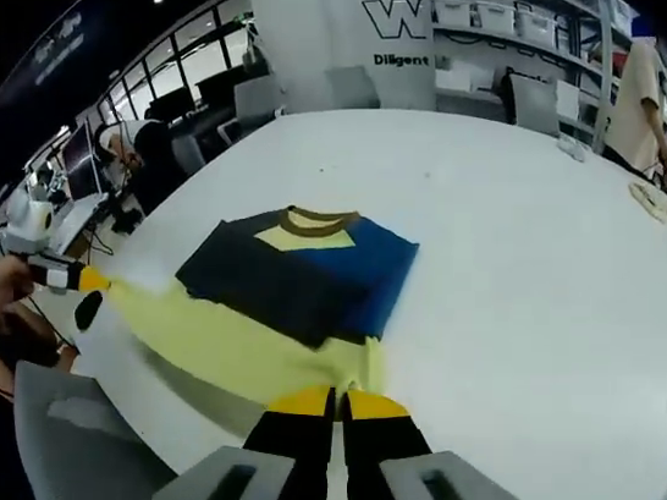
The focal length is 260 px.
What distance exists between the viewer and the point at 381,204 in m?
0.43

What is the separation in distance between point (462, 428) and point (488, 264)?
0.21 meters

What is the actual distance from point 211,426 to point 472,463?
0.853 ft

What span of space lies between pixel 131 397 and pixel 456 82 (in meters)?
2.27

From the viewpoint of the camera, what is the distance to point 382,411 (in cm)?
8.1

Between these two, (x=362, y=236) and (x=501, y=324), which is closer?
(x=501, y=324)

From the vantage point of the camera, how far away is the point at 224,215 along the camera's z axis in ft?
1.62

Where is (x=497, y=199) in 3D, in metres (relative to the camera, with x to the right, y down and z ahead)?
(0.302, -0.098, 0.400)

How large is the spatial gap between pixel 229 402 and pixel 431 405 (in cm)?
20.6

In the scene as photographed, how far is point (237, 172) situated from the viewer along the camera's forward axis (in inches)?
25.68

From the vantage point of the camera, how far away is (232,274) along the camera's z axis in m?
0.35

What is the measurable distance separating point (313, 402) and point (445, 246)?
0.31m

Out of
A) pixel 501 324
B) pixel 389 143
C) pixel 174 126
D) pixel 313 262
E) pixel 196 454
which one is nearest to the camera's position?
pixel 196 454

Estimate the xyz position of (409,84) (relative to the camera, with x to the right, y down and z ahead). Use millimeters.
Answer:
(739, -1629, 2069)

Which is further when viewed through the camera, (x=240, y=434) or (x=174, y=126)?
(x=174, y=126)

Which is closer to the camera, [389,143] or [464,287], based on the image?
[464,287]

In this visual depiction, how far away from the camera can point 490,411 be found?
17.4cm

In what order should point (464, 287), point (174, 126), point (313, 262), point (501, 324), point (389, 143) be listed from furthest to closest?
1. point (174, 126)
2. point (389, 143)
3. point (313, 262)
4. point (464, 287)
5. point (501, 324)

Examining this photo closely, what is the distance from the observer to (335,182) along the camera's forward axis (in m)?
0.51

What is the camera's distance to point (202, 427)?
0.20 metres

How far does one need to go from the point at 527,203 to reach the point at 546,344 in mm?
295

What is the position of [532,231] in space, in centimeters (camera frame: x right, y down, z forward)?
(32.5, -3.7, 33.1)

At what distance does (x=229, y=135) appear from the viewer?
6.421 feet
